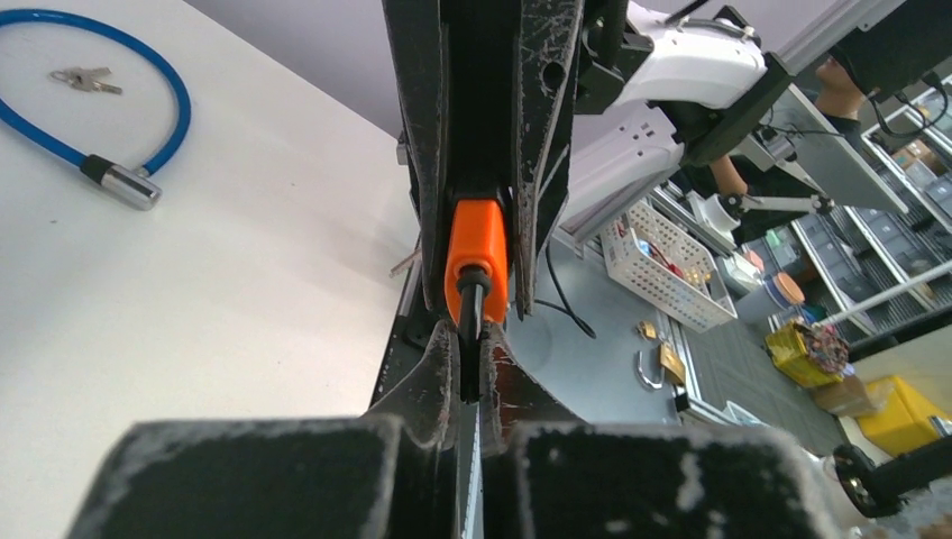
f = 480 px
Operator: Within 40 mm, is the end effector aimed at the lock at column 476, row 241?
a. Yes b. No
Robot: a.
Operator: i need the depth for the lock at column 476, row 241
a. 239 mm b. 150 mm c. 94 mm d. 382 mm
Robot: b.
